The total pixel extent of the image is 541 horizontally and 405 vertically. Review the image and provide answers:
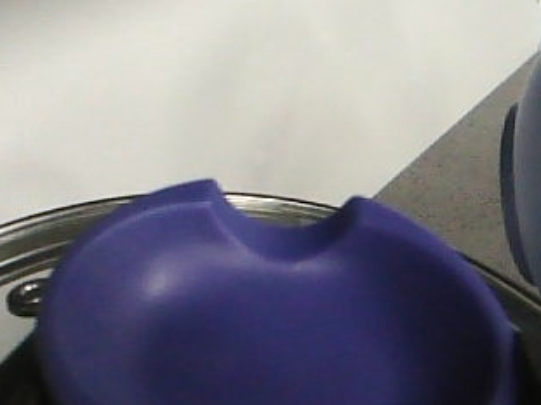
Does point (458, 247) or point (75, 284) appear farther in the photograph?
point (458, 247)

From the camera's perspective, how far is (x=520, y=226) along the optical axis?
26.6cm

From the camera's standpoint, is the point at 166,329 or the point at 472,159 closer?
the point at 166,329

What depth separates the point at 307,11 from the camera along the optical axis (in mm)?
487

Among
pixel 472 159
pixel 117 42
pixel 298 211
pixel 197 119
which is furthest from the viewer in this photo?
pixel 472 159

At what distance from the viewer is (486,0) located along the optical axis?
71.8cm

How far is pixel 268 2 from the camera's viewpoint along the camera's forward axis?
1.488 feet

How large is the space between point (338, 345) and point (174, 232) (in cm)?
2.8

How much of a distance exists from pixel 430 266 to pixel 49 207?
0.913ft

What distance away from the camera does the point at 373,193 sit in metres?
0.666

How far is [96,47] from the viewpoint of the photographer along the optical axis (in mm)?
360

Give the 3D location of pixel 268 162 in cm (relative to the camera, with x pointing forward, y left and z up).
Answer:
(51.4, 0.1, 2.4)

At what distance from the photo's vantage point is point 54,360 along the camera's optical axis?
9.9 cm

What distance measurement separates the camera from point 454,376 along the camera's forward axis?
10.7cm

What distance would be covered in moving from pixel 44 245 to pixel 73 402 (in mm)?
97

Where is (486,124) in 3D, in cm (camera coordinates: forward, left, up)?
(76.0, -19.3, 7.0)

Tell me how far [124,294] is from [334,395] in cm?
3.0

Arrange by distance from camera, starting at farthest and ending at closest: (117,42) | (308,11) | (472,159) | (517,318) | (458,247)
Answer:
(472,159)
(458,247)
(308,11)
(117,42)
(517,318)

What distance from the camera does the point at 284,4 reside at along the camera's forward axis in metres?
0.466

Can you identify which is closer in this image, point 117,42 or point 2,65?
point 2,65

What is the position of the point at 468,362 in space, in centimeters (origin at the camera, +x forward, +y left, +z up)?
(10.7, -2.5, -2.0)

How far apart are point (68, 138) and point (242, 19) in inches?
4.81

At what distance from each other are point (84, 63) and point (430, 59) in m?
0.371
